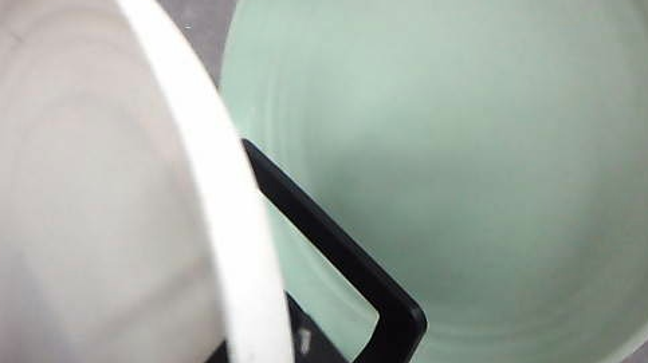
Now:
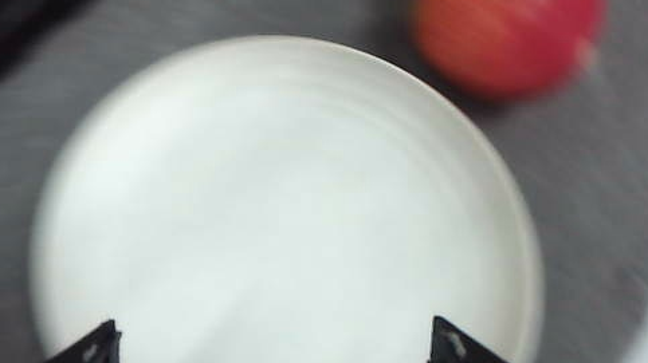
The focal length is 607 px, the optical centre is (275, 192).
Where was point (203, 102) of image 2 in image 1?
out of view
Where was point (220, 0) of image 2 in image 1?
out of view
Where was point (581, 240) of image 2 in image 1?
out of view
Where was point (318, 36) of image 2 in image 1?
out of view
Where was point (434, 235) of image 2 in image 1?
out of view
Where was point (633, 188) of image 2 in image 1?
out of view
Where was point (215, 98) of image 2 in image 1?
out of view
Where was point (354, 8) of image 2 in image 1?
out of view
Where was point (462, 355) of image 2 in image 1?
on the gripper
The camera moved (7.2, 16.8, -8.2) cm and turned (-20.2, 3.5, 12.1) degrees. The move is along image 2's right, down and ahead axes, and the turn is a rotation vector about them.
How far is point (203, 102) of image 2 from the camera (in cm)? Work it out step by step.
Match in image 1: out of view, so can't triangulate
Estimated depth ≈ 29.4 cm
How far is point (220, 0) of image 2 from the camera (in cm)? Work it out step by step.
Match in image 1: out of view, so can't triangulate
Estimated depth ≈ 33.3 cm
